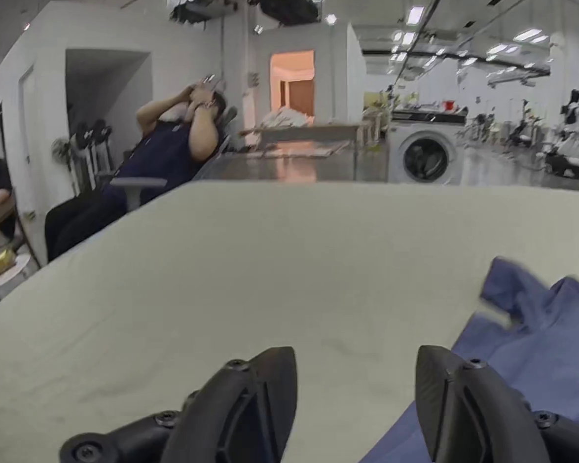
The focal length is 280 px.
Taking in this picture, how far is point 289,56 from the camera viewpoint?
6.321m

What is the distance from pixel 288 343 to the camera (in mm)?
348

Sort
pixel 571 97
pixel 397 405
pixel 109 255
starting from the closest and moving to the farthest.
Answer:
pixel 397 405 → pixel 109 255 → pixel 571 97

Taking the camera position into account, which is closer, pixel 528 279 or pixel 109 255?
pixel 528 279

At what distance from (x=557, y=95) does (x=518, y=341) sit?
7689 millimetres

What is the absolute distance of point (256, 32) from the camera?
6024 millimetres

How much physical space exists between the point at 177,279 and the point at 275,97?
23.834 feet

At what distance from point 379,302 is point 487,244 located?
315 mm

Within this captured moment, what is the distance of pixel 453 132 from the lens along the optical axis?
1.711 metres

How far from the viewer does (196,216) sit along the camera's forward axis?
0.827 m

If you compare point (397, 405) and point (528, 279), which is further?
point (528, 279)

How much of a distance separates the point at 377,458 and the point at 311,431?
0.069m

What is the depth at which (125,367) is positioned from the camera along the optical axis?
0.318 meters

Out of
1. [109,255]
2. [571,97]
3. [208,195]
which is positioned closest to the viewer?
[109,255]

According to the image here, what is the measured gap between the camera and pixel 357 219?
694 millimetres

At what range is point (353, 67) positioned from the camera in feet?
21.001

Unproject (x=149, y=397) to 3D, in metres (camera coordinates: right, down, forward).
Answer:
(-0.179, 0.193, 0.278)

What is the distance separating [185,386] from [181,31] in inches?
268.84

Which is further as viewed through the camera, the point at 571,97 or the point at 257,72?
the point at 257,72

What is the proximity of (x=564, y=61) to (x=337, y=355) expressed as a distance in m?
7.837

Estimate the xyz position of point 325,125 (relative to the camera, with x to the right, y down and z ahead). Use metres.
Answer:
(0.244, -0.780, 1.950)

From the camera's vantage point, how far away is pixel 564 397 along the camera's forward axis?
0.165 meters

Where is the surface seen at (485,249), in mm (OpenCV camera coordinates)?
(399, 40, 478)
